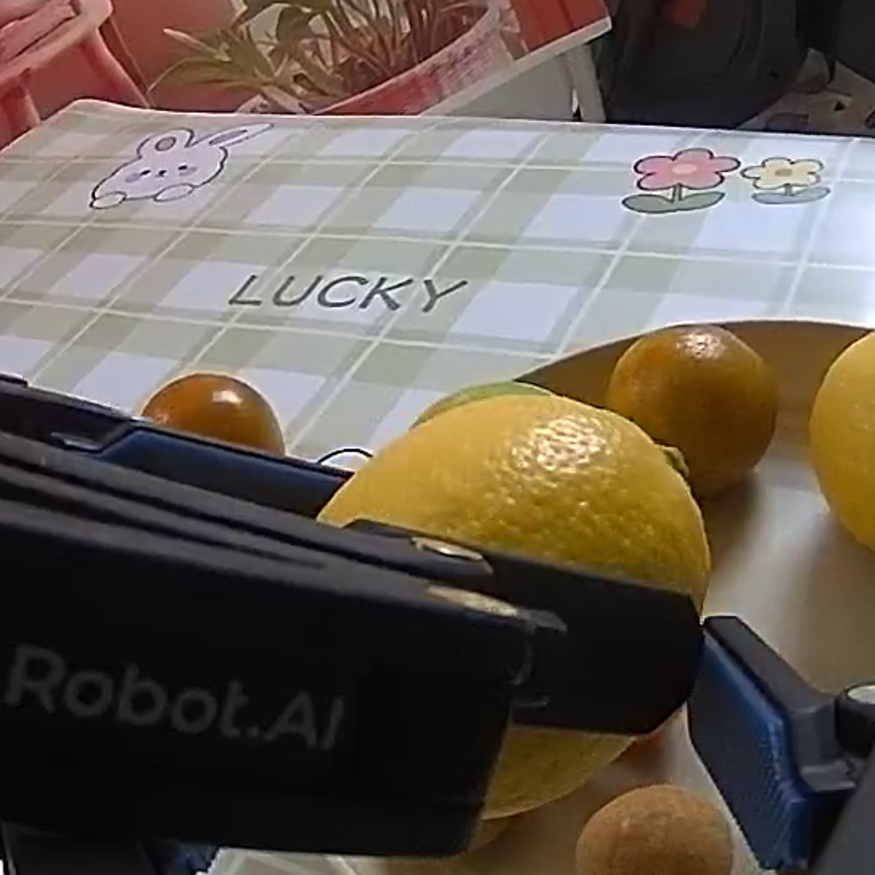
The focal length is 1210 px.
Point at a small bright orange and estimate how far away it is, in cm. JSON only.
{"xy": [230, 406], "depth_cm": 32.0}
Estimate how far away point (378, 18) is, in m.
1.138
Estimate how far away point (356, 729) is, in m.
0.083
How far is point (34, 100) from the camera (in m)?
0.979
